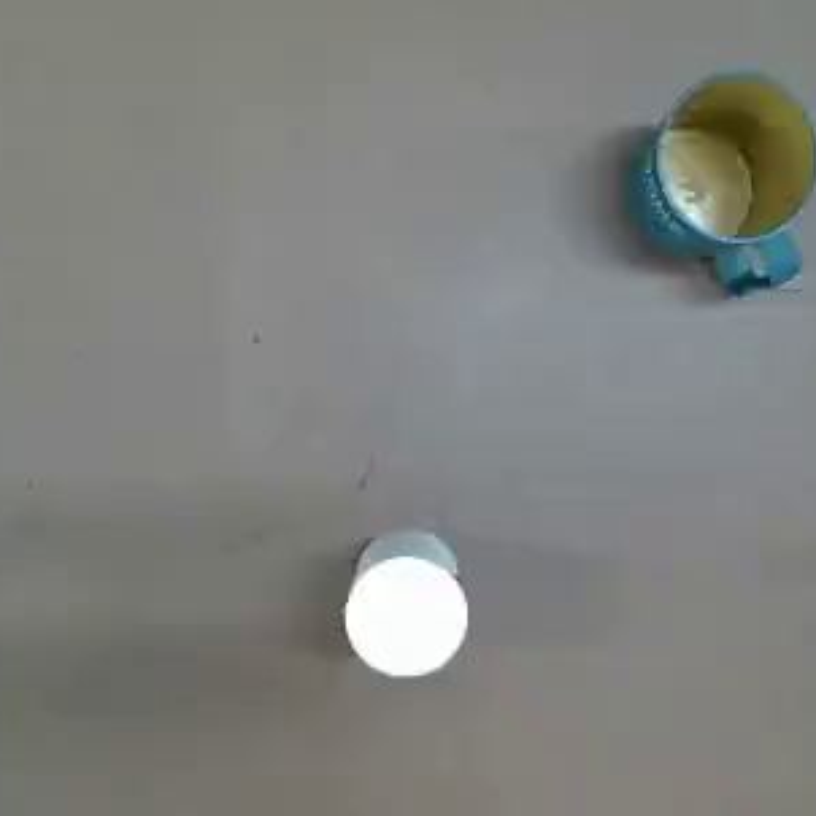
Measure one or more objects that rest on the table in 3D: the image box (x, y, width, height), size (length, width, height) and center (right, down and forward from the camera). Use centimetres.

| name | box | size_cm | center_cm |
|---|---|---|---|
| white cylindrical bottle | [346, 530, 121, 148] | [5.8, 5.4, 11.9] | [0.1, 9.4, 54.3] |
| blue mug | [630, 73, 186, 224] | [9.9, 9.2, 7.2] | [17.1, -11.9, 56.1] |

